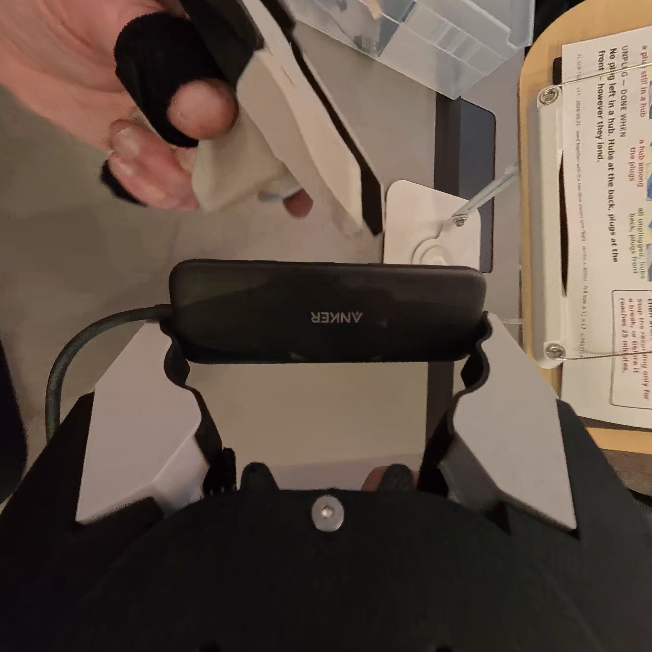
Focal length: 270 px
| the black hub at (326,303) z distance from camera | 104 millimetres |
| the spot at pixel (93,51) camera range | 104 millimetres |
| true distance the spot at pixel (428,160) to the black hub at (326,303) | 390 millimetres |
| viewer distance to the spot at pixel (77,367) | 243 millimetres |
